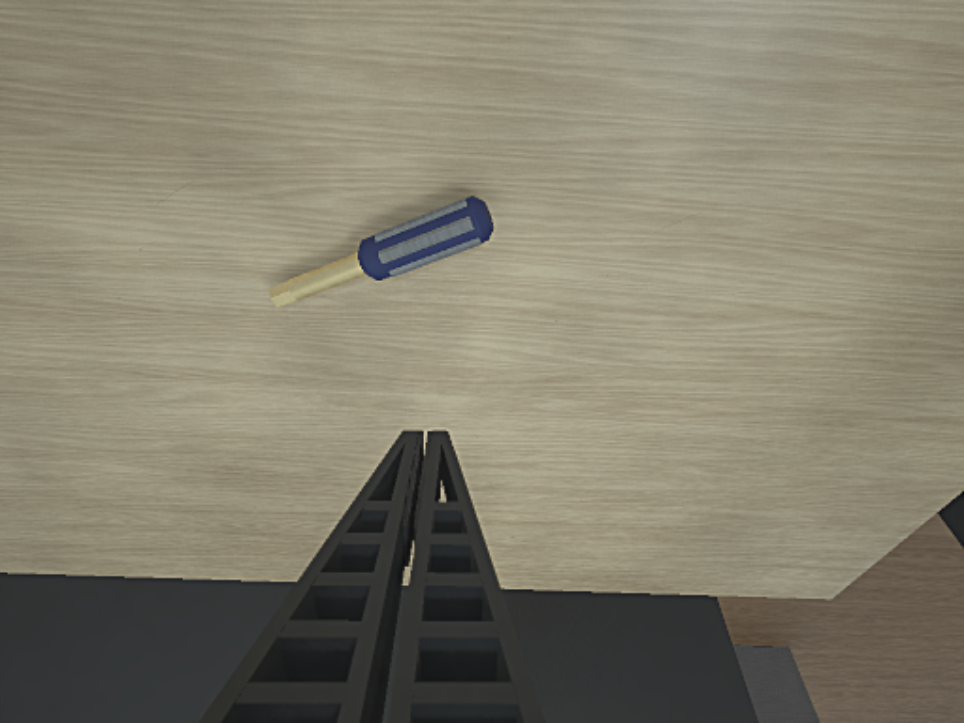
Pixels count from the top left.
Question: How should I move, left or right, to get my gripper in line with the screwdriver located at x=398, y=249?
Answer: left

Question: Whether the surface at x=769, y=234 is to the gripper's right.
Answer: yes

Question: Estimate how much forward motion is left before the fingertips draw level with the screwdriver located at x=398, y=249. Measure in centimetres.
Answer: approximately 8.1 centimetres

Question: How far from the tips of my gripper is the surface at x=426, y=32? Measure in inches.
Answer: approximately 4.9 inches

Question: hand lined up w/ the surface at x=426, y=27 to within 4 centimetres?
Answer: no

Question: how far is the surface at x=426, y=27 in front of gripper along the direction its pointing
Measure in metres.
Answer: approximately 0.077 metres

